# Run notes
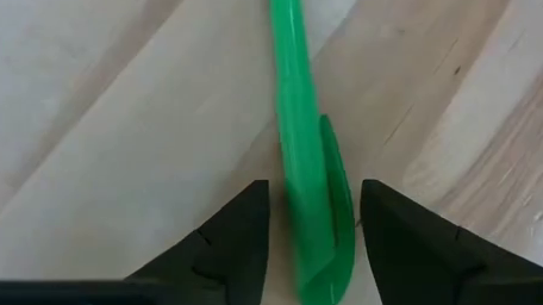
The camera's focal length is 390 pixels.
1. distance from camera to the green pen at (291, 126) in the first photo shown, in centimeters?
10.5
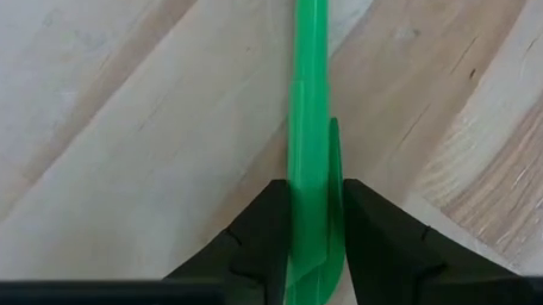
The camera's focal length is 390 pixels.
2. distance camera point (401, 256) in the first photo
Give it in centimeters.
7.9
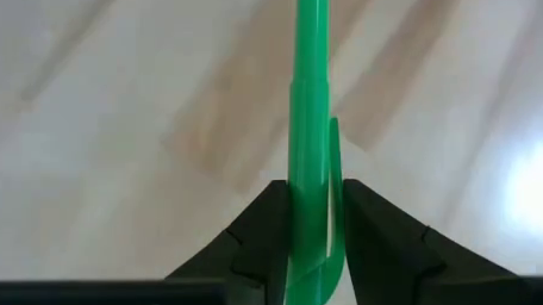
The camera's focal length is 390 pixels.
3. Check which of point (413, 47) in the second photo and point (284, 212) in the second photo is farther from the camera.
point (413, 47) in the second photo
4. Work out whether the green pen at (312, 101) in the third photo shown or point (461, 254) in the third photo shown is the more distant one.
green pen at (312, 101) in the third photo shown
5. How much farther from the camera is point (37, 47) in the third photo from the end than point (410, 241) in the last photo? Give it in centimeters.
3.7
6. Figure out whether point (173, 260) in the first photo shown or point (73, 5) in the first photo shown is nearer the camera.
point (173, 260) in the first photo shown
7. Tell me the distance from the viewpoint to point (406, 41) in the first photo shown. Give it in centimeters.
11.5
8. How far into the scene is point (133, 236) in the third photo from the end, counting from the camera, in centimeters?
10.2
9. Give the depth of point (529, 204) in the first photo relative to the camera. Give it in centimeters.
11.1
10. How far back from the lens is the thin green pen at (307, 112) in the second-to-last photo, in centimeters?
10.8
